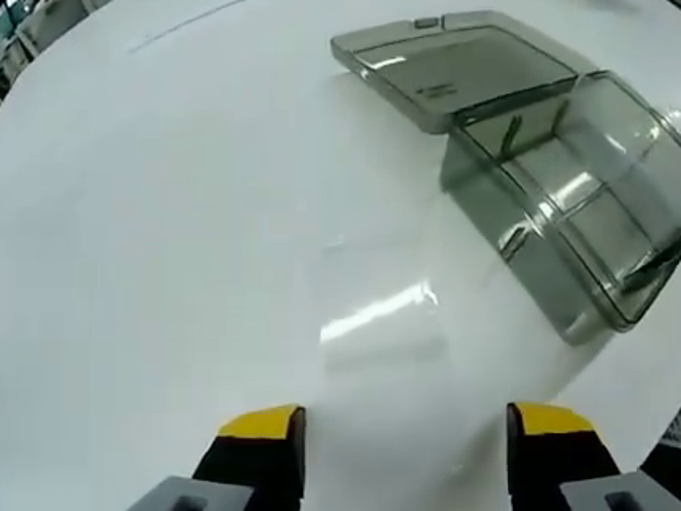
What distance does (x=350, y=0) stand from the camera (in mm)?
290

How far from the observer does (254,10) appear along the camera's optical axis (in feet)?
0.986

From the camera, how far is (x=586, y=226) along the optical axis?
0.150 m

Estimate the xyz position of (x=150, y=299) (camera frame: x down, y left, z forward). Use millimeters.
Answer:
(22, 103, 156)

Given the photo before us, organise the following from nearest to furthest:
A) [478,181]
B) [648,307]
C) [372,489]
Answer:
1. [648,307]
2. [372,489]
3. [478,181]

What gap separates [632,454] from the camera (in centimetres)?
9.3

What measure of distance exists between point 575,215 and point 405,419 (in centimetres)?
14.3

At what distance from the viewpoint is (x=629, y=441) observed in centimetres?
9.7

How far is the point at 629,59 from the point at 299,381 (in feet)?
1.595

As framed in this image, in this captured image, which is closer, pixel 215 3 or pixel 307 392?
pixel 307 392

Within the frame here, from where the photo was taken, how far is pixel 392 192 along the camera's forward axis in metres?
0.169

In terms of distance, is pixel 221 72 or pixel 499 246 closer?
pixel 499 246

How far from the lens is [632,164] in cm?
16.5

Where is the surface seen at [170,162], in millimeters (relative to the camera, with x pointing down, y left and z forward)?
(-60, 116, 197)

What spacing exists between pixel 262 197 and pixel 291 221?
24 millimetres

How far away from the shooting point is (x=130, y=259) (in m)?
0.168

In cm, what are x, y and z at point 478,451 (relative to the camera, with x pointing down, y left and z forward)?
(8.2, -5.3, 11.2)

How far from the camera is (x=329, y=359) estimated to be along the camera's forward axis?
13.6cm

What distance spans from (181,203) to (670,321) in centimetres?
29.6

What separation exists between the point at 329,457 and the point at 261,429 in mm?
44

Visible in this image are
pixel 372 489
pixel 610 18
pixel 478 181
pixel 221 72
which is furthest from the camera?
pixel 610 18

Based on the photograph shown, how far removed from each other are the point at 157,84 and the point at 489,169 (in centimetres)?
29.4

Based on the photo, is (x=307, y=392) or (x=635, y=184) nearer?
(x=307, y=392)
